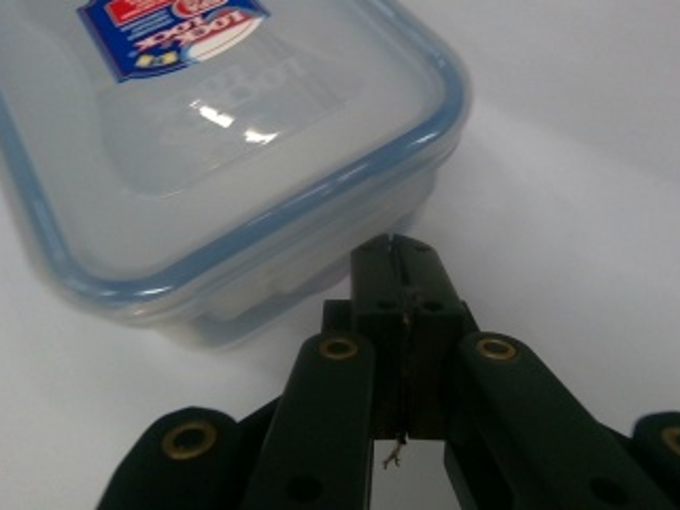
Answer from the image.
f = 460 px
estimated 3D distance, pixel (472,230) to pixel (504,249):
1.1 cm
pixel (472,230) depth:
13.7 cm
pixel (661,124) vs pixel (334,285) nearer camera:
Pixel (334,285)
